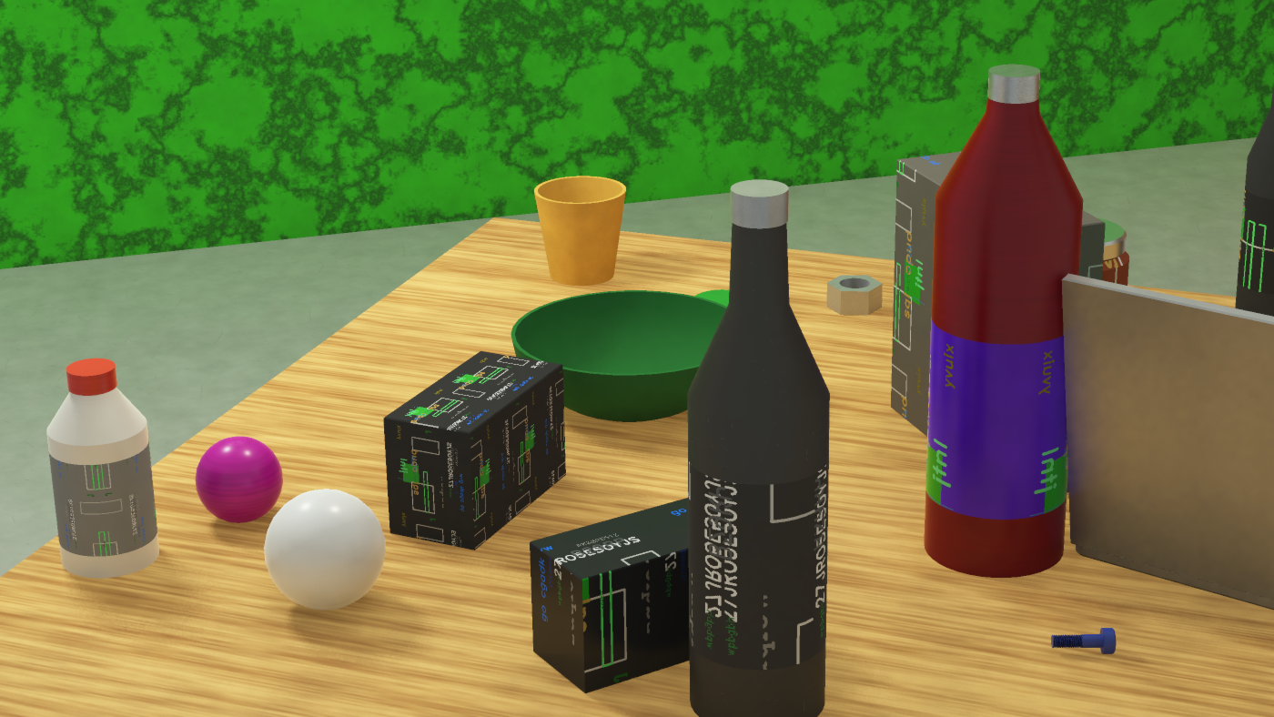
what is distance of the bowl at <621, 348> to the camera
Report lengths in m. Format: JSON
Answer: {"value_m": 1.81}
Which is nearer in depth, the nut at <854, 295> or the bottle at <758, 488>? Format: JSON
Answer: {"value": "bottle"}
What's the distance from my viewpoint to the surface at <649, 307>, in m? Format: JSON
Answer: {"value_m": 1.82}
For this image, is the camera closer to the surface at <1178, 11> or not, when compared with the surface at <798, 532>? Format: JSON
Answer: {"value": false}
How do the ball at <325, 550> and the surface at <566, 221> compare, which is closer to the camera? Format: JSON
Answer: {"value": "ball at <325, 550>"}
